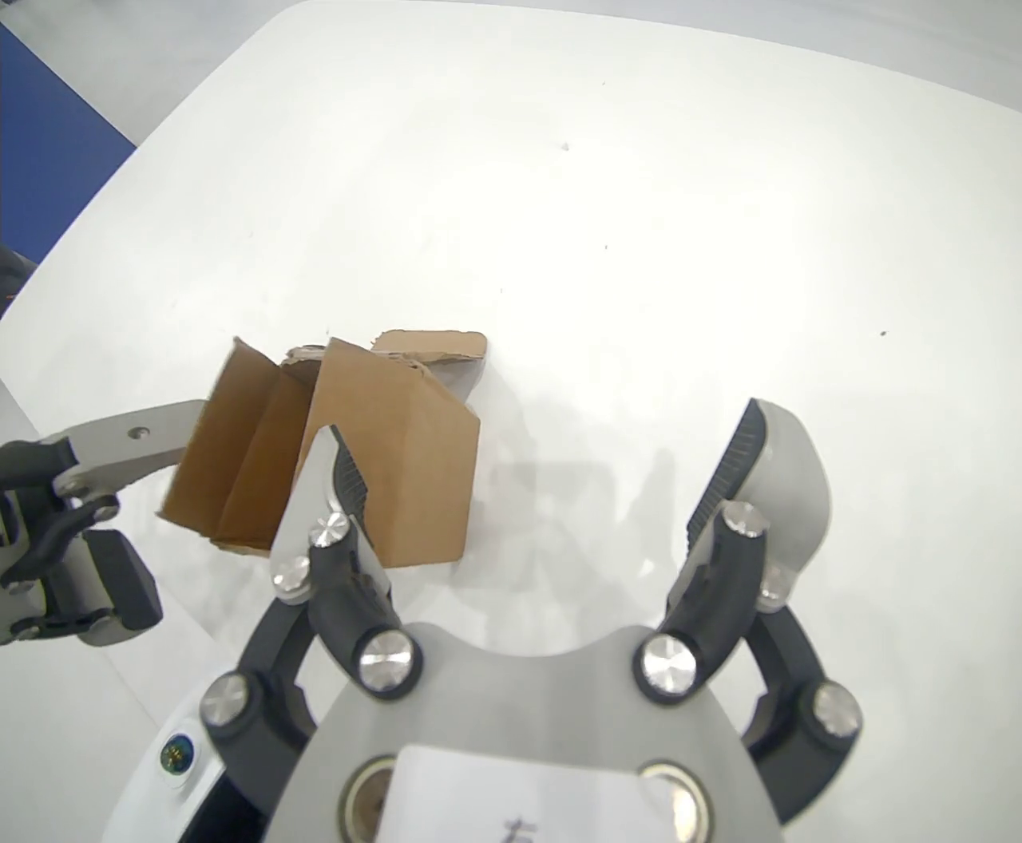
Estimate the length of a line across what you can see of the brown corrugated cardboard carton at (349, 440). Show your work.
True span ≈ 12.8 cm
Edges: (196, 425), (475, 454)
Span in pixels = √((475 − 196)² + (454 − 425)²) = 281 px
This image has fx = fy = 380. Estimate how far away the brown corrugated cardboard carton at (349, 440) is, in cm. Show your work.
Depth = focal length × true span / span in pixels = 380 × 12.8 / 281 = 17.3 cm
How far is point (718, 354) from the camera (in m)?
0.22
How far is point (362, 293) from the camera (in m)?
0.28
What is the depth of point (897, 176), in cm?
24.6
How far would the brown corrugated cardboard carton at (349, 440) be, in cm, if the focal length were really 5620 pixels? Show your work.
Depth = focal length × true span / span in pixels = 5620 × 12.8 / 281 = 256.0 cm
